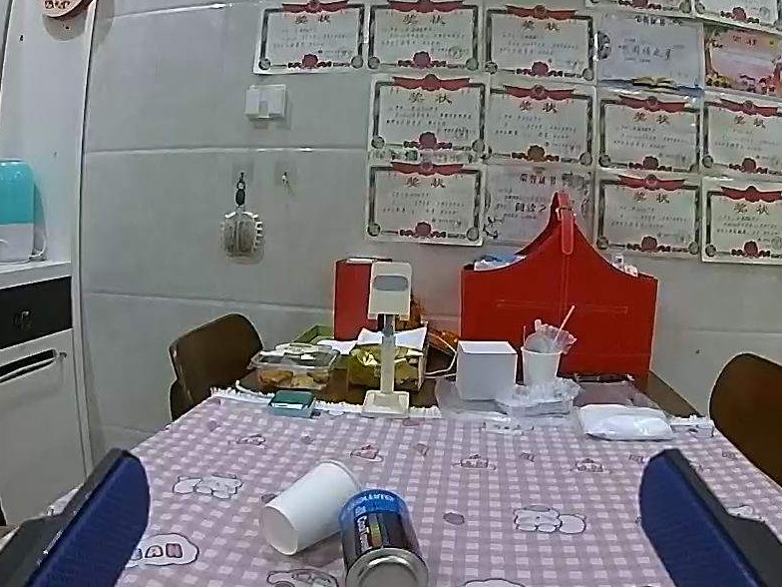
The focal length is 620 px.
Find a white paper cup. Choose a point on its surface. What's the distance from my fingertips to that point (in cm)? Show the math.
Where the fingertips would meet: at (395, 451), depth ≈ 12.9 cm
White paper cup: at (302, 513), depth ≈ 52.9 cm
Ahead = object depth - fingertip depth = 52.9 - 12.9 = 40.0 cm
Right of the fingertips ≈ -8.1 cm
Down from the fingertips ≈ 17.4 cm
Straight-line distance = √(ahead² + right² + down²) = √(40.0² + (-8.1)² + 17.4²) = 44.4 cm
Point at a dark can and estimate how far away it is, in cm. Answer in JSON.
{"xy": [385, 572], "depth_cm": 43.8}
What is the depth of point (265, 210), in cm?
151.9
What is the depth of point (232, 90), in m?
1.503
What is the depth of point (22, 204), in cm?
149.0
